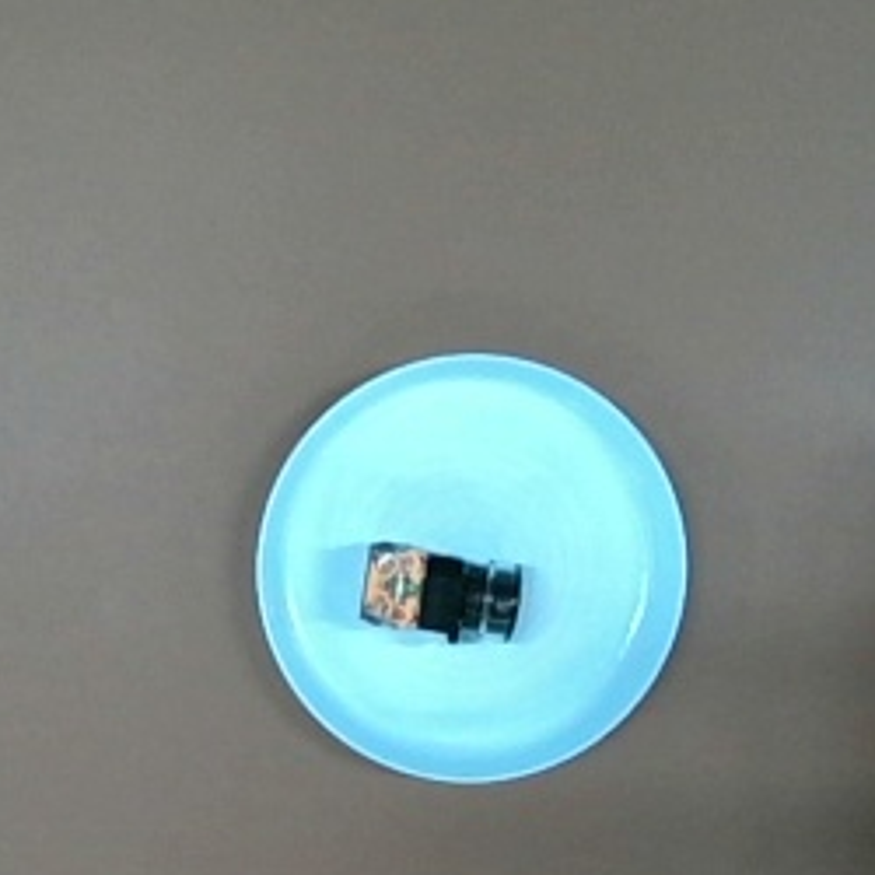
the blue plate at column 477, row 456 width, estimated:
187 mm.
